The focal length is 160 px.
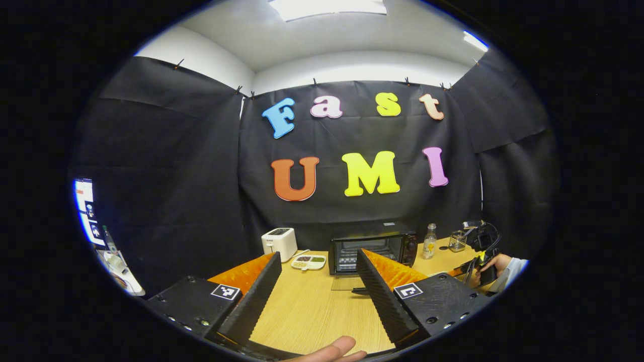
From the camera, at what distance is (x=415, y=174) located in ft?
2.801

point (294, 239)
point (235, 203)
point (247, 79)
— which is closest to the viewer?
point (294, 239)

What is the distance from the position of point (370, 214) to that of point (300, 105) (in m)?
0.982

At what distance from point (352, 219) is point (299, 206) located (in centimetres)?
32.3

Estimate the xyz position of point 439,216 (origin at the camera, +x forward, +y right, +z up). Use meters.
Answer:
(0.778, 0.747, -0.237)

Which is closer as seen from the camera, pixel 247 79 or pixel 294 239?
pixel 294 239

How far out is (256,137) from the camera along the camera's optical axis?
1.070 metres

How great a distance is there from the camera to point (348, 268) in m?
0.517

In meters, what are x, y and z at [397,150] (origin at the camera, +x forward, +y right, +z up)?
(0.904, 0.490, 0.234)

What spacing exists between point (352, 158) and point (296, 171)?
35.5cm

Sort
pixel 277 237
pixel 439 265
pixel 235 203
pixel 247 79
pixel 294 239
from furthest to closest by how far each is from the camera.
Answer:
1. pixel 247 79
2. pixel 235 203
3. pixel 294 239
4. pixel 277 237
5. pixel 439 265

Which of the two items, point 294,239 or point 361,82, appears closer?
point 294,239

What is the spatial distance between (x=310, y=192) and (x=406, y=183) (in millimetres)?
579

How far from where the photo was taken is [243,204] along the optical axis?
991mm

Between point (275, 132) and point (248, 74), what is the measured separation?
150.1cm

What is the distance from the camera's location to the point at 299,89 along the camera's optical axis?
3.529 feet

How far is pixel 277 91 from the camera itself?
109.5 cm

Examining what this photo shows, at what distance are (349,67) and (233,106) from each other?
53.20 inches

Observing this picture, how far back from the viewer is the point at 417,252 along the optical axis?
23.30 inches

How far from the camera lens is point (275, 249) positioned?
0.644m

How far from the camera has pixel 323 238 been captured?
2.960 ft

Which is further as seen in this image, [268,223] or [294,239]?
[268,223]

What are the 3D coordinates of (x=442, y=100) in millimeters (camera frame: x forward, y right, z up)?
(862, 1027, 789)
